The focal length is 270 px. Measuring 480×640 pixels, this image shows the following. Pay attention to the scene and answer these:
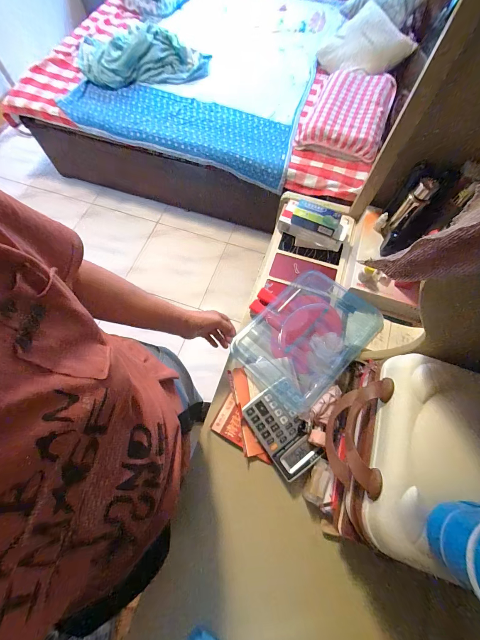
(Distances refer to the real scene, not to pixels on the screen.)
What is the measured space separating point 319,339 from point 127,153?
5.607 feet

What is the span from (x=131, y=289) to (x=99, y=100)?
1844 mm

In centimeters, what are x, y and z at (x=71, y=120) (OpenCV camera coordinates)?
(-99.8, -118.0, 157.2)

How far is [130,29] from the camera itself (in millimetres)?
1720

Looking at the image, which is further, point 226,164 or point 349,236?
point 226,164

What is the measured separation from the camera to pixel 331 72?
60.27 inches

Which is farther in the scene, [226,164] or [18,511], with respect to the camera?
[226,164]

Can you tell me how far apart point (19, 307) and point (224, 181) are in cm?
163.0

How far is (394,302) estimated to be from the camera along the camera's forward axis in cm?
66.4

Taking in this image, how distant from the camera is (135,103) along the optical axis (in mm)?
1537

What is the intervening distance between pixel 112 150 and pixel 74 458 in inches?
77.25

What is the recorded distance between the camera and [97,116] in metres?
1.508

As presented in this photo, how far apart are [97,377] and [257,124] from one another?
1.654 meters

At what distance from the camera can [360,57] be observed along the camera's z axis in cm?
151.4

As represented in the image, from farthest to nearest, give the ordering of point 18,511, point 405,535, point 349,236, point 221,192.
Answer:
point 221,192
point 349,236
point 405,535
point 18,511

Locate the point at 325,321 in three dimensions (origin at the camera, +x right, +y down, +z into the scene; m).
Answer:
(0.212, 0.004, 0.660)

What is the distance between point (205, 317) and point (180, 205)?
1.655 meters

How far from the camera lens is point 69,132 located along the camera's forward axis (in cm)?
166.1

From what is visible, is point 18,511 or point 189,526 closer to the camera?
point 18,511

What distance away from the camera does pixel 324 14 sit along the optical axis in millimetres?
1832

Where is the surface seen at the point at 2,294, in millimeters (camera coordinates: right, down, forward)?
(-157, -17, 175)

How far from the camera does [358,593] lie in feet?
1.649

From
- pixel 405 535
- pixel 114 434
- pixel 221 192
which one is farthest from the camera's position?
pixel 221 192
